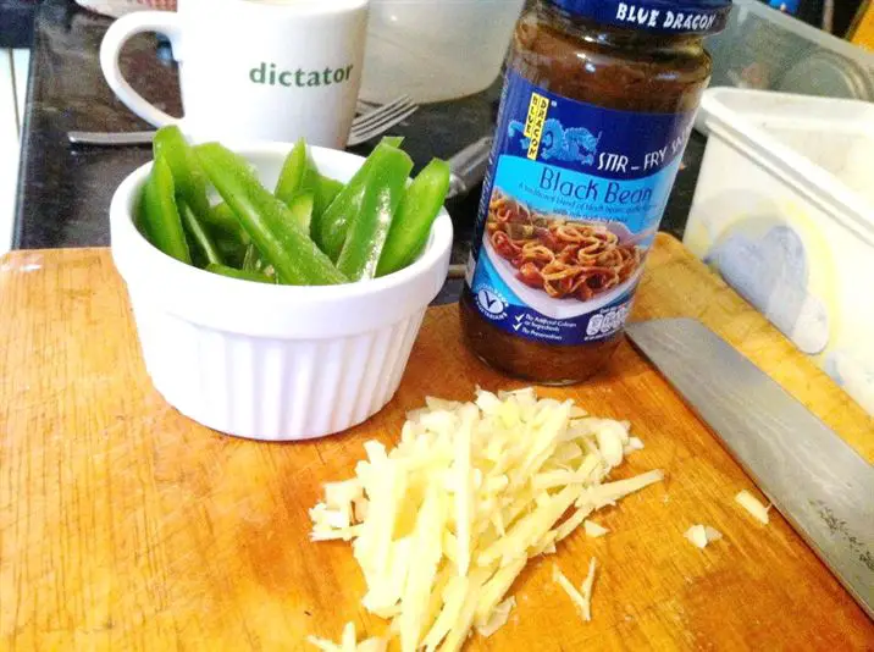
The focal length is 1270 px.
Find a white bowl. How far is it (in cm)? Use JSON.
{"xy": [274, 326], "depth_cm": 38.5}
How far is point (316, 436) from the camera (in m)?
0.427
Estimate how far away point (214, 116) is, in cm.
49.5
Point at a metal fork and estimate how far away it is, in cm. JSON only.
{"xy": [355, 134], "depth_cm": 60.1}
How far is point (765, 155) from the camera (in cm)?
51.2
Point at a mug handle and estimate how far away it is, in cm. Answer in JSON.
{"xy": [115, 48], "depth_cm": 49.3}
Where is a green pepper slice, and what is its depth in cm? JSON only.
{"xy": [266, 220], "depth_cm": 40.1}
